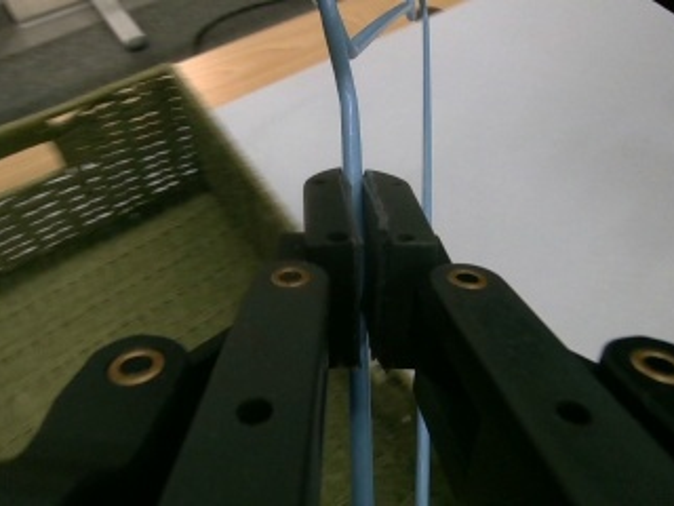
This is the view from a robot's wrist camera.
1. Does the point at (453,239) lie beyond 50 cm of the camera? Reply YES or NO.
NO
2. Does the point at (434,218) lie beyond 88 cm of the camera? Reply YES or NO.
NO
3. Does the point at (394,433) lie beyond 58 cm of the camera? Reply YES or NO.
NO
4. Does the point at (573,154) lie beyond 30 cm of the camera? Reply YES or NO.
YES
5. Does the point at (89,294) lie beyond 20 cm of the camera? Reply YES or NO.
YES
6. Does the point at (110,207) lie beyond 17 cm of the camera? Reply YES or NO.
YES
